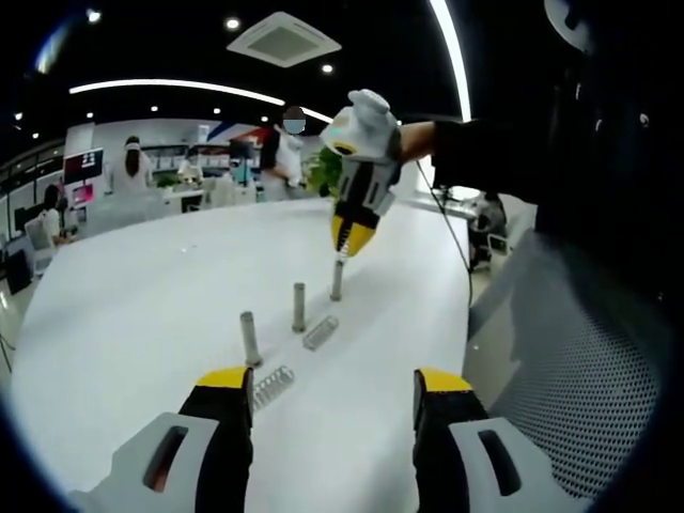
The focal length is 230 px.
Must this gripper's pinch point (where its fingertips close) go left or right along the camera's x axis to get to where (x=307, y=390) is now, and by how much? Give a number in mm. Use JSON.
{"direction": "left", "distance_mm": 32}

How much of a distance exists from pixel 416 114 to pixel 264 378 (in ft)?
15.954

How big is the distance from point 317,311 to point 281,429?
17.3 centimetres

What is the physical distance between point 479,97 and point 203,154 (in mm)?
5166

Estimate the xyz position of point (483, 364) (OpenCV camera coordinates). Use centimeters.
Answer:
(17.3, 12.1, 21.3)

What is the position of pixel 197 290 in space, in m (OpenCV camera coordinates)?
(-0.225, 0.041, 0.304)

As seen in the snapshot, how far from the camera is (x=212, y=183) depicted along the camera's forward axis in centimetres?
232.9

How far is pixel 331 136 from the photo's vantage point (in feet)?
0.716

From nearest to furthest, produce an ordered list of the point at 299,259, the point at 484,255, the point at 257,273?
the point at 257,273 < the point at 299,259 < the point at 484,255

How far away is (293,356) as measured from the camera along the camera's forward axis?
0.211m

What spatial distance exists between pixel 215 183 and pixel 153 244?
227.8cm

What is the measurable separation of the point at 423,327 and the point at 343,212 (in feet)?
0.616

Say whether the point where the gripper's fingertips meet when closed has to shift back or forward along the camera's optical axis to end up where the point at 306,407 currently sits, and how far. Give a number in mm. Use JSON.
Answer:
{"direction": "forward", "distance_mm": 40}

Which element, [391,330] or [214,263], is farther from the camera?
[214,263]

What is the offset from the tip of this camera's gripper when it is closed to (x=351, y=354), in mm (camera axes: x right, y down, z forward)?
(8, 36, 109)

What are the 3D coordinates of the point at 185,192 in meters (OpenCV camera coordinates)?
(-2.040, -0.940, 2.371)

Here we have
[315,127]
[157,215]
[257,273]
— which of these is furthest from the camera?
[315,127]

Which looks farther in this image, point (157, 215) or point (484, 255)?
point (484, 255)

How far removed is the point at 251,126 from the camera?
408.3 centimetres

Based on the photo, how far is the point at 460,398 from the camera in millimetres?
69

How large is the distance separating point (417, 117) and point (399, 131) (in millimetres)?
4661

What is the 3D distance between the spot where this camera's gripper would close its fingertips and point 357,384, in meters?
0.088

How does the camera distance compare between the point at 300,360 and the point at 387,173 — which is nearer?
the point at 300,360

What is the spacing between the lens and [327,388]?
17.8 centimetres

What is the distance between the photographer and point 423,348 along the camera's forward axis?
0.238 metres

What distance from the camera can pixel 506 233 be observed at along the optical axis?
288.9 centimetres

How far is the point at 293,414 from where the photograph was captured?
0.148 meters
